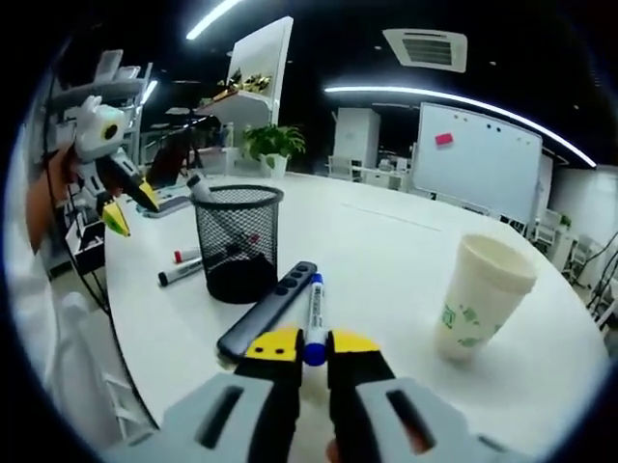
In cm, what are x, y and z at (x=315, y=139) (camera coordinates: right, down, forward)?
(-8.2, -251.9, 512.6)

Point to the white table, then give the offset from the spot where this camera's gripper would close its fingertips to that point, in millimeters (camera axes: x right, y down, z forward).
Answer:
(406,253), offset (137, -19, 192)

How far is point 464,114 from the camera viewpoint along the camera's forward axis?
2.842ft

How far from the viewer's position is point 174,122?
4860 mm

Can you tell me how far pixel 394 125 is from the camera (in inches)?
203.68

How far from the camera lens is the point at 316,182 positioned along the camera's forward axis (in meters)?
1.03

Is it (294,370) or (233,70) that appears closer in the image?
(294,370)

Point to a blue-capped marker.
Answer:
(315, 311)

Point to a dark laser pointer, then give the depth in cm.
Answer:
(268, 311), 15.9 cm

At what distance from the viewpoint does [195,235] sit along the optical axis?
0.30 m

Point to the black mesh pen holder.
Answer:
(238,241)

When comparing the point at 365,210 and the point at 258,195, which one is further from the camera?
the point at 365,210

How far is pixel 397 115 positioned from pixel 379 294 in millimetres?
6392

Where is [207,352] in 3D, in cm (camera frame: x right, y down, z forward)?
(-8.4, 9.2, 11.7)

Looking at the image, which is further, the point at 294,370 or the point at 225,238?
the point at 225,238

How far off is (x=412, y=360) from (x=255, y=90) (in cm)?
153.1

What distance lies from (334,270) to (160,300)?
0.21 metres

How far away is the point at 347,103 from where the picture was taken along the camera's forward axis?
5057 mm

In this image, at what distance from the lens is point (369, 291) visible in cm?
21.7

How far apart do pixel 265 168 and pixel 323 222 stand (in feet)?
2.49

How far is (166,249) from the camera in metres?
0.25
